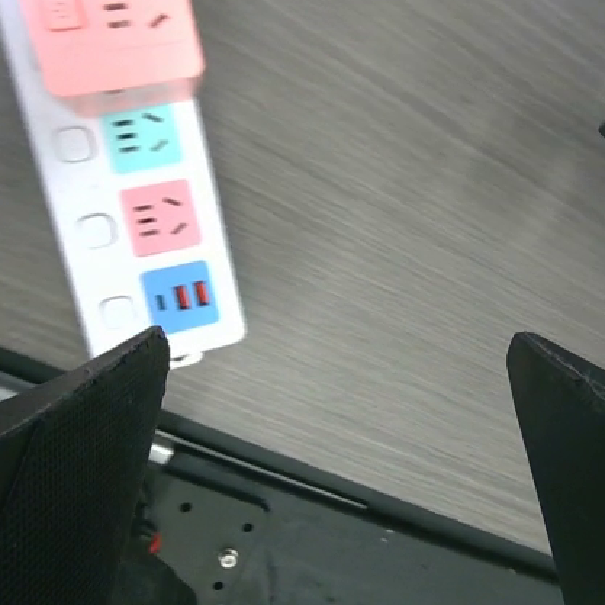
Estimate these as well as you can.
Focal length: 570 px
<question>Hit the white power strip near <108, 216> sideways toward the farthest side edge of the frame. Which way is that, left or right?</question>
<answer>right</answer>
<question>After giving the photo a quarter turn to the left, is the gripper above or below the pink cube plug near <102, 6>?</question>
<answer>above</answer>
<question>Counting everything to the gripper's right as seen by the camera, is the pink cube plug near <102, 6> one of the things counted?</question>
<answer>no</answer>
